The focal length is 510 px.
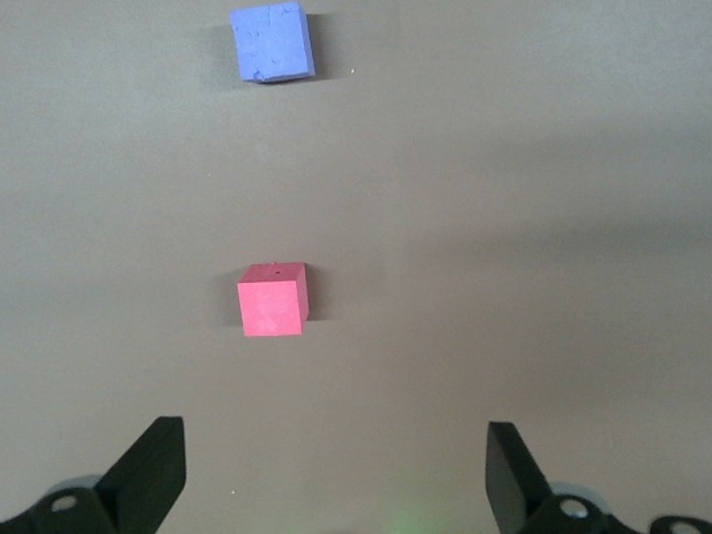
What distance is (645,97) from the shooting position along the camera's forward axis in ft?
1.649

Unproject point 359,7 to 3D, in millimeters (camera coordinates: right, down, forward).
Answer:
(4, -251, 487)

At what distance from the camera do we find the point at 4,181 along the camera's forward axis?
551 millimetres

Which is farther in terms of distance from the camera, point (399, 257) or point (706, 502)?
point (706, 502)

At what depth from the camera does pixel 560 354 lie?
59.2 cm

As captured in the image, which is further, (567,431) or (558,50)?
(567,431)

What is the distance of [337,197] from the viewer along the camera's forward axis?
1.787ft

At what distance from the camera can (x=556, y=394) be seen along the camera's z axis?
0.607 meters

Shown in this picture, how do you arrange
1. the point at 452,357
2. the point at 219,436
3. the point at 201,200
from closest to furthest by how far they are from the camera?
the point at 201,200 < the point at 452,357 < the point at 219,436

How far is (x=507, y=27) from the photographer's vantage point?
48.7cm

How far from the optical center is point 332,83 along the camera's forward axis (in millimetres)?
510

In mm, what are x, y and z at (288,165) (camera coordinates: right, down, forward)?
(-70, -106, 536)

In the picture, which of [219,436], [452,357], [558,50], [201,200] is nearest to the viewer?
[558,50]

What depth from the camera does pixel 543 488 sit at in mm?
116

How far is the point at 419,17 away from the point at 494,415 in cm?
45.4

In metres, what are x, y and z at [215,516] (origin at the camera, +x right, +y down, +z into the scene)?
(-0.184, 0.327, 0.681)

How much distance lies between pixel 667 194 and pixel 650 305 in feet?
0.416

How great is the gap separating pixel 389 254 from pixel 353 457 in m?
0.269

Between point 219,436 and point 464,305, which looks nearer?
point 464,305

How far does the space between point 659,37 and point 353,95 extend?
1.003ft

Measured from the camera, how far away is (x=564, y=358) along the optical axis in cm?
59.3

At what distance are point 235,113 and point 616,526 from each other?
50.0 centimetres

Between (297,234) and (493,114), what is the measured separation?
0.240 m
